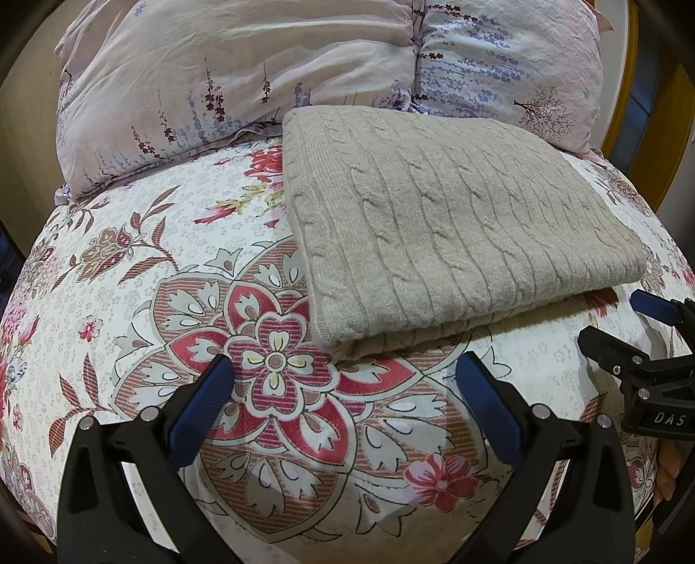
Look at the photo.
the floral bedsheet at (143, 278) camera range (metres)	0.14
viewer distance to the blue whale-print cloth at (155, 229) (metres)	no blue whale-print cloth in view
